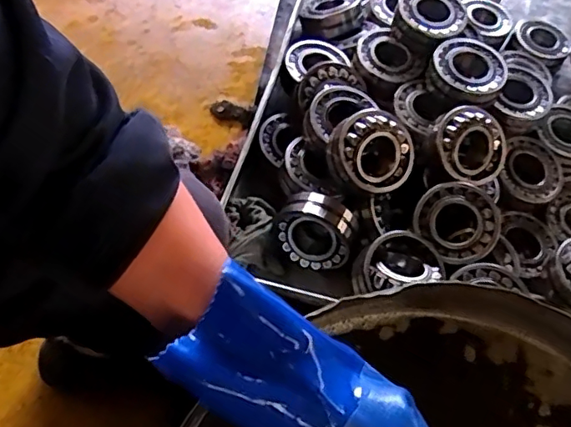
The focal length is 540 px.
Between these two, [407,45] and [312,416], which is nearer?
[312,416]

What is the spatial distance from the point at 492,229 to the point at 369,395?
0.42 meters

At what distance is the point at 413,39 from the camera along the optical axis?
795 millimetres

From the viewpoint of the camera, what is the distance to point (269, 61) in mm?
1064

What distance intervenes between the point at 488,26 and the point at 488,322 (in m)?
0.61

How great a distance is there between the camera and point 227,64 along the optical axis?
1.01 metres

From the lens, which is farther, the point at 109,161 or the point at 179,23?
the point at 179,23

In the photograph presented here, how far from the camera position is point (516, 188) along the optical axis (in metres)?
0.76

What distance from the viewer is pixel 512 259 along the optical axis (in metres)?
0.70

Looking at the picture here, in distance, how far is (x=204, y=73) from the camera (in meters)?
1.00

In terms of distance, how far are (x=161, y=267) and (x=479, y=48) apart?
1.998 ft

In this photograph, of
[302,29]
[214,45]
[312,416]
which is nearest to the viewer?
[312,416]

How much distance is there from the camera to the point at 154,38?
103.5 centimetres

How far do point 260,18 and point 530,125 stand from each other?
1.906 ft

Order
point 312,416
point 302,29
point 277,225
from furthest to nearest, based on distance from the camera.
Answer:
point 302,29, point 277,225, point 312,416

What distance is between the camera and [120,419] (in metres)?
0.72

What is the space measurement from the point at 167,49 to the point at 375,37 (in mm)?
412

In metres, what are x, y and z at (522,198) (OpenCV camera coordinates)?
(0.334, -0.022, 0.762)

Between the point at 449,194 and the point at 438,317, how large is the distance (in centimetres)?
19.7

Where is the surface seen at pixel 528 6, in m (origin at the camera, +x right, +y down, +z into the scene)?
(0.460, -0.392, 1.024)

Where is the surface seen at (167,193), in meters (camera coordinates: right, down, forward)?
(-0.073, -0.013, 0.336)

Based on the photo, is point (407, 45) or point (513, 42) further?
point (513, 42)

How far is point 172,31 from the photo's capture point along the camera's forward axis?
40.69 inches
